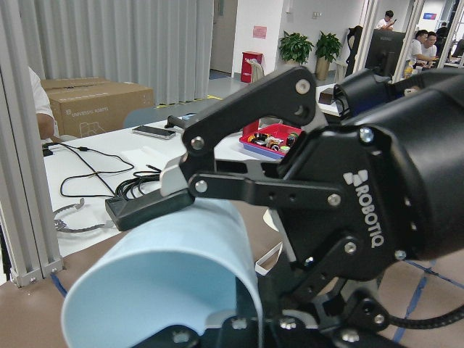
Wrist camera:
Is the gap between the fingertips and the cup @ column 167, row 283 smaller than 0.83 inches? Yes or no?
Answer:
No.
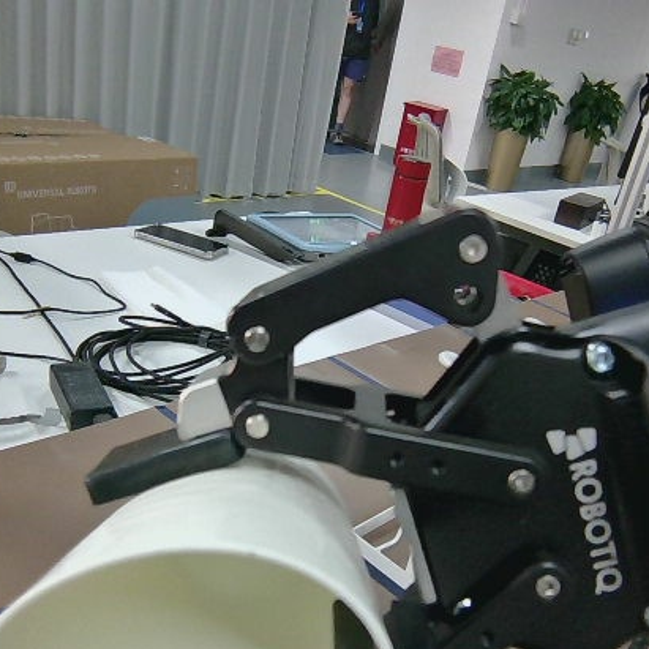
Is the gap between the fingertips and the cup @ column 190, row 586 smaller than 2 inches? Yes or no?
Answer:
No.
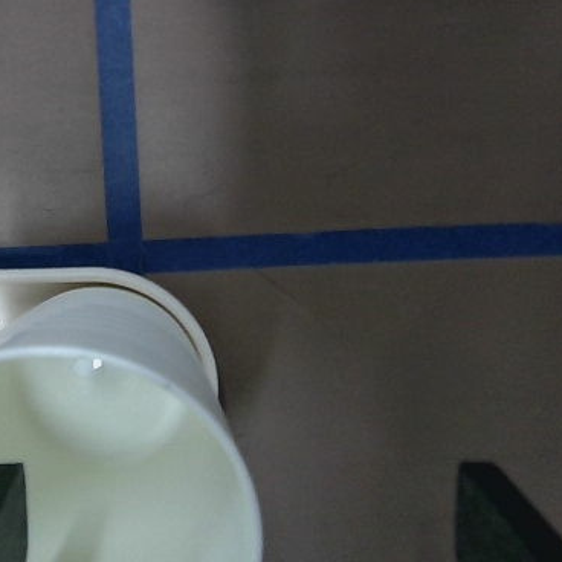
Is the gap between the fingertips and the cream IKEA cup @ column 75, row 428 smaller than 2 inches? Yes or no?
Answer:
No.
